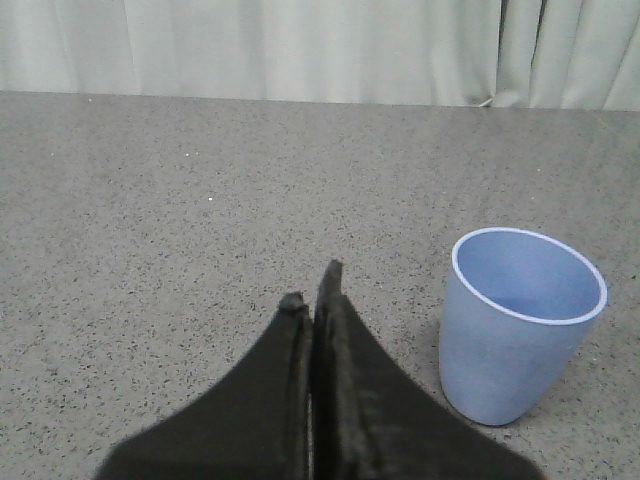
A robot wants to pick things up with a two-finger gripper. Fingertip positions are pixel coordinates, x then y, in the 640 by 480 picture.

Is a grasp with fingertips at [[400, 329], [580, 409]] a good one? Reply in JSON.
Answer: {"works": false, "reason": "slips"}

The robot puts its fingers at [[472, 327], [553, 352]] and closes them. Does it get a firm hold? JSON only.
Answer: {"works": false, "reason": "too_narrow"}

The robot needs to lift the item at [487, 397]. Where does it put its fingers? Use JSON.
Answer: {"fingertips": [[436, 279], [598, 342]]}

